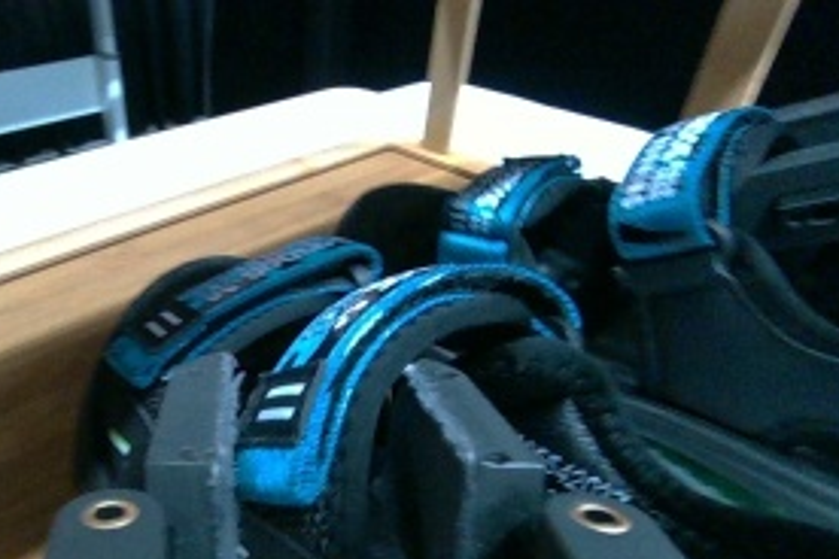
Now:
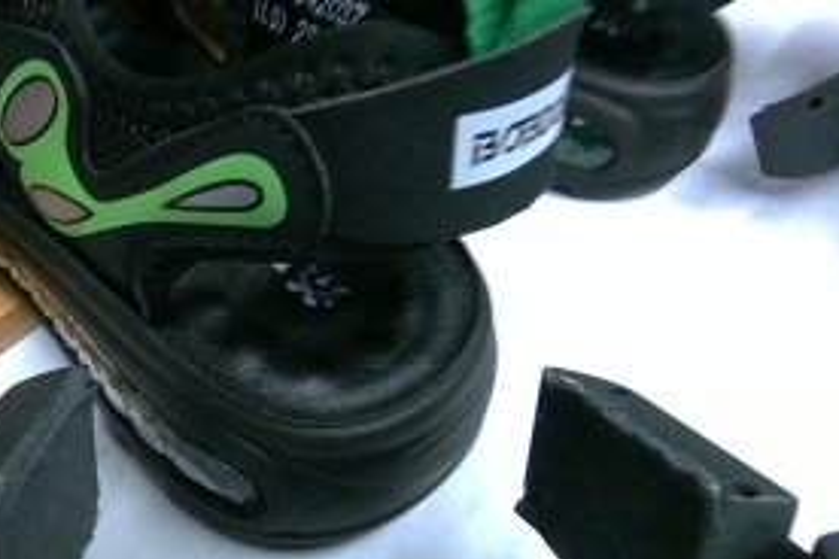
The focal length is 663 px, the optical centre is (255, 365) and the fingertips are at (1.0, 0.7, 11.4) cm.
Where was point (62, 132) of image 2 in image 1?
out of view
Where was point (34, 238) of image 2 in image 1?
out of view
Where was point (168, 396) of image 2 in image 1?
out of view
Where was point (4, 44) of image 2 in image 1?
[274, 548]
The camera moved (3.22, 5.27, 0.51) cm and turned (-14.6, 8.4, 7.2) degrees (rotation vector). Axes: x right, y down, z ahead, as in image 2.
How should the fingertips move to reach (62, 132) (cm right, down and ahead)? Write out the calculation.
In image 1: out of view, so can't triangulate
Depth by eye ≈ 10.7 cm
Right of the camera = (x - centre x) × depth / focal length = (62 - 255) × 10.7 / 663 = -3.1 cm
Down from the camera = (y - centre y) × depth / focal length = (132 - 365) × 10.7 / 663 = -3.8 cm
From the fingertips = (right, down, depth) - fingertips = (-3.1, -3.8, 10.7) - (1.0, 0.7, 11.4) = (-4.1, -4.5, -0.7) cm
Between the fingers? no
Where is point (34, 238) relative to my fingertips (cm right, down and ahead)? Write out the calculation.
In image 1: out of view, so can't triangulate
Depth by eye ≈ 12.2 cm
Right of the camera = (x - centre x) × depth / focal length = (34 - 255) × 12.2 / 663 = -4.1 cm
Down from the camera = (y - centre y) × depth / focal length = (238 - 365) × 12.2 / 663 = -2.3 cm
From the fingertips = (right, down, depth) - fingertips = (-4.1, -2.3, 12.2) - (1.0, 0.7, 11.4) = (-5.1, -3.0, 0.8) cm
Between the fingers? no
